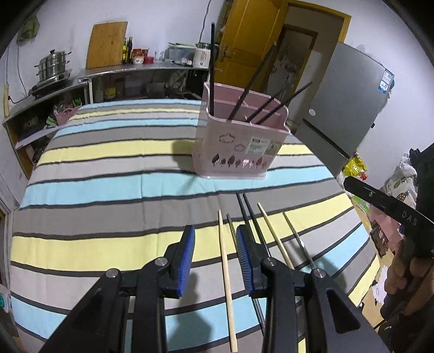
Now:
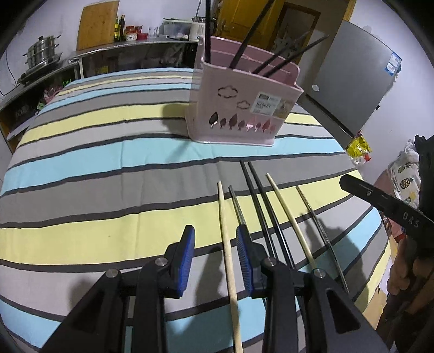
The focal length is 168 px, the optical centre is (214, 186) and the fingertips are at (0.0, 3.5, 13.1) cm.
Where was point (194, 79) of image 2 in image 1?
[199, 114]
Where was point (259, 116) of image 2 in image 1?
[252, 155]
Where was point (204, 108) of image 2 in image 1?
[208, 151]
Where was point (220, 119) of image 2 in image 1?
[220, 159]
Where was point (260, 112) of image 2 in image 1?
[253, 152]
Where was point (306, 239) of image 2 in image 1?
[291, 254]
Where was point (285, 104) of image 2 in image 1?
[274, 144]
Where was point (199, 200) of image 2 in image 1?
[204, 224]
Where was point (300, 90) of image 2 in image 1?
[288, 132]
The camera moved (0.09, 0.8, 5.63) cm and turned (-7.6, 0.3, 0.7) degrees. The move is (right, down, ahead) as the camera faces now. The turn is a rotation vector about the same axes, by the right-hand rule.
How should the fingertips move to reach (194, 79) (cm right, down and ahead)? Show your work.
In image 1: (199, 114)
Lens distortion: too large to triangulate
Estimated depth ≈ 20.5 cm
Right of the camera ≈ -2.9 cm
Down from the camera ≈ -15.6 cm
Offset = (right, down, depth) - fingertips = (-2.9, -15.6, 20.5) - (0.0, 3.5, 13.1) = (-2.9, -19.1, 7.4) cm
Between the fingers? no
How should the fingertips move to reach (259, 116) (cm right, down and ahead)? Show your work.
In image 1: (252, 155)
Lens distortion: too large to triangulate
Estimated depth ≈ 21.4 cm
Right of the camera ≈ 6.3 cm
Down from the camera ≈ -9.8 cm
Offset = (right, down, depth) - fingertips = (6.3, -9.8, 21.4) - (0.0, 3.5, 13.1) = (6.3, -13.3, 8.3) cm
Between the fingers? no
